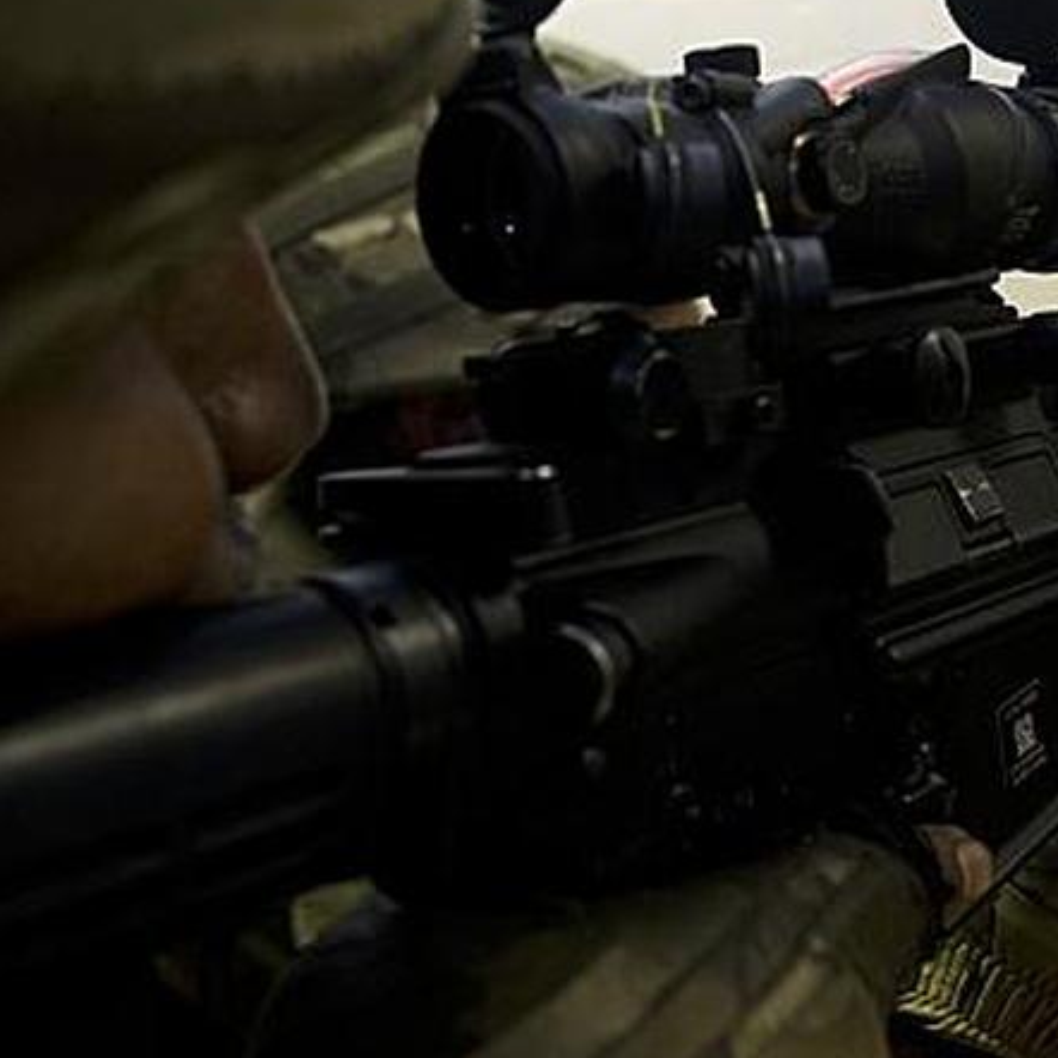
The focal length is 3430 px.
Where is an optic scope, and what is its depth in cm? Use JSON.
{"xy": [779, 140], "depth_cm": 68.0}
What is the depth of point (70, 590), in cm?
54.0
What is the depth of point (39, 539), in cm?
53.5
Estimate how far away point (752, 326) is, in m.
0.665
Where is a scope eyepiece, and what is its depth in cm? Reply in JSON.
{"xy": [582, 195], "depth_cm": 64.5}
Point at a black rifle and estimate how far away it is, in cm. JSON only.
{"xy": [609, 530], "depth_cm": 63.1}
